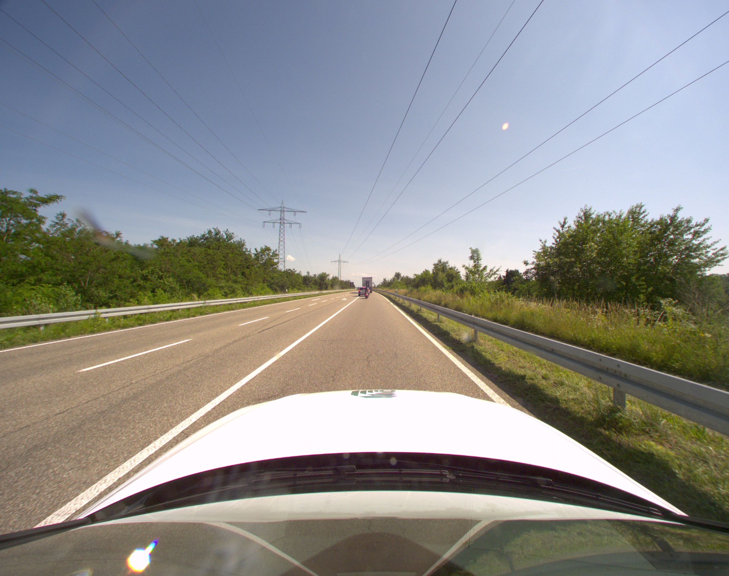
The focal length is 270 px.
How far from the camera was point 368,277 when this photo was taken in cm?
6996

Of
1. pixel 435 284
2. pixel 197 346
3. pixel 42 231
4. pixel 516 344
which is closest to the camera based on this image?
pixel 516 344

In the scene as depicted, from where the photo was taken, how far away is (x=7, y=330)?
8.15 metres

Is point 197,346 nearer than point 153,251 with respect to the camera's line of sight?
Yes

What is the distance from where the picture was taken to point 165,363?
18.1 feet

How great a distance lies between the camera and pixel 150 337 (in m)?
8.52

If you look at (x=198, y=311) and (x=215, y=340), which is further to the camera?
(x=198, y=311)

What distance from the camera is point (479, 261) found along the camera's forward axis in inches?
954

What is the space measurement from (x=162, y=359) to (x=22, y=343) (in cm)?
546

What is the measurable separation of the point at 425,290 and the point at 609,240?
1865cm

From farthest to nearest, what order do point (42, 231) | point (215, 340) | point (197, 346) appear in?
1. point (42, 231)
2. point (215, 340)
3. point (197, 346)

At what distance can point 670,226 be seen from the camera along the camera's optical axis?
1782 centimetres

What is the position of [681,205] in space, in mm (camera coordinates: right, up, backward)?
(19940, 5106, -17462)

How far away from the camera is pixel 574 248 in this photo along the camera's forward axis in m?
19.2

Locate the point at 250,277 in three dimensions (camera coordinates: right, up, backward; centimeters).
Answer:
(-1789, 131, -4085)

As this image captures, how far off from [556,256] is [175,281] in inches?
1288

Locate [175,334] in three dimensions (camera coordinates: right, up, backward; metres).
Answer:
(-6.45, -1.58, -9.06)

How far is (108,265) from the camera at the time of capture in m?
18.4

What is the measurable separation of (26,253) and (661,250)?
39.2 meters

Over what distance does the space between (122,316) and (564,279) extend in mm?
25968

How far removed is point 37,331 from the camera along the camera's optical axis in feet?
27.5

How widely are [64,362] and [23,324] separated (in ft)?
14.4

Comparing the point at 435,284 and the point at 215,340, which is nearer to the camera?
the point at 215,340
